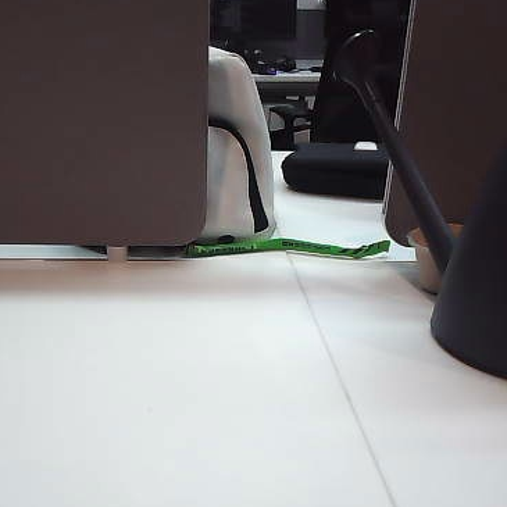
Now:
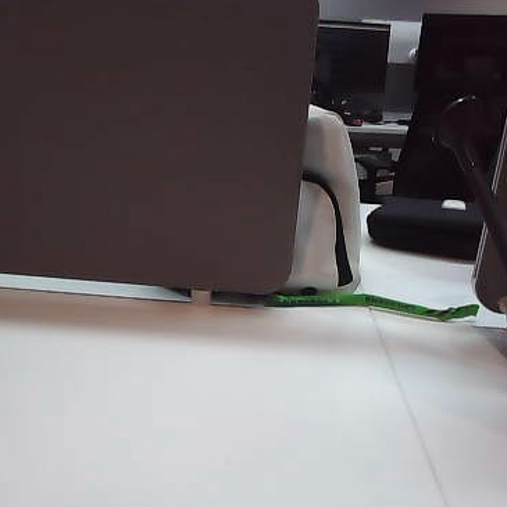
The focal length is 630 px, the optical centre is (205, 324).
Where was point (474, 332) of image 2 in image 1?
[386, 267]
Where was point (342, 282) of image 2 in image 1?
[258, 228]
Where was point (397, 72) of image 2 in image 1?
[308, 18]
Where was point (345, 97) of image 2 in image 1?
[258, 47]
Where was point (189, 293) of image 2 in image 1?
[104, 250]
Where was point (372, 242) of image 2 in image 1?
[288, 188]
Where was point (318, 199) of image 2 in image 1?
[228, 144]
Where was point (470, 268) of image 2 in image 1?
[379, 206]
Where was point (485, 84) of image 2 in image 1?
[392, 26]
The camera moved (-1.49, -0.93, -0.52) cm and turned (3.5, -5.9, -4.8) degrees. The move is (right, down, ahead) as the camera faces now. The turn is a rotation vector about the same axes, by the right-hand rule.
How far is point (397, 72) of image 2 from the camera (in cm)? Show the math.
In image 1: (308, 18)
Lens distortion: small
Corrected for the turn = (308, 18) rotated by (-3.5, 5.9, 4.8) degrees = (396, 70)
Shift in y = 70 − 72 = -2 px, too small to triangulate
Depth by eye ≈ 383.4 cm
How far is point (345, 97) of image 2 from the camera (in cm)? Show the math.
In image 1: (258, 47)
Lens distortion: small
Corrected for the turn = (258, 47) rotated by (-3.5, 5.9, 4.8) degrees = (343, 96)
Shift in x = 343 − 345 = -2 px, too small to triangulate
Depth by eye ≈ 380.2 cm
